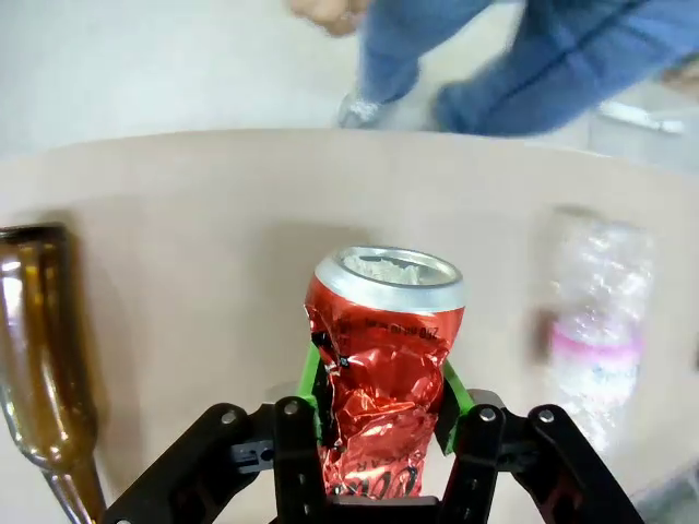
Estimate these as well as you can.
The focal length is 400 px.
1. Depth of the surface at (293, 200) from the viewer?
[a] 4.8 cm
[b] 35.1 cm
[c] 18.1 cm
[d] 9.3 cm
c
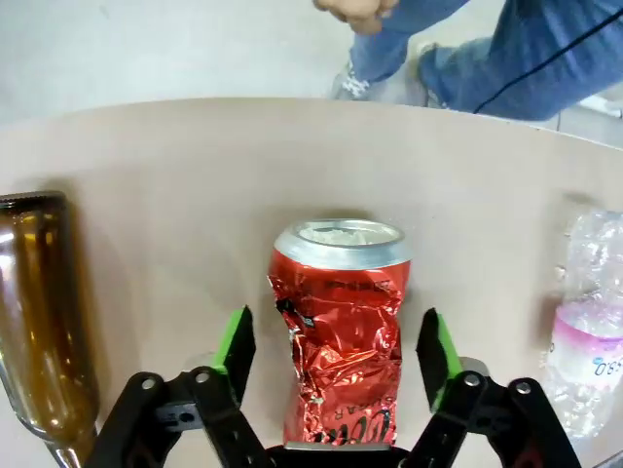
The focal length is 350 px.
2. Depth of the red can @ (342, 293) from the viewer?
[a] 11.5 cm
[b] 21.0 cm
a
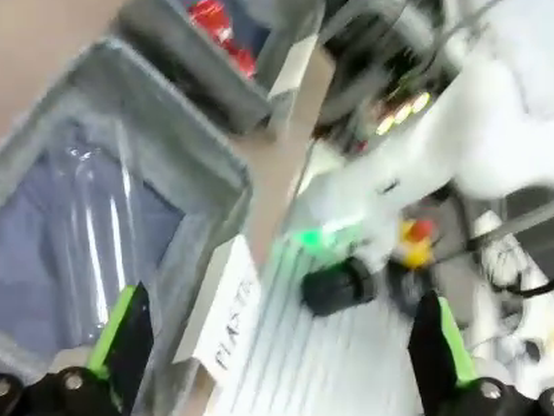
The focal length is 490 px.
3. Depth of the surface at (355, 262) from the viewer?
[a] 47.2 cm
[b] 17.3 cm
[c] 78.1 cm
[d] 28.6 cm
c
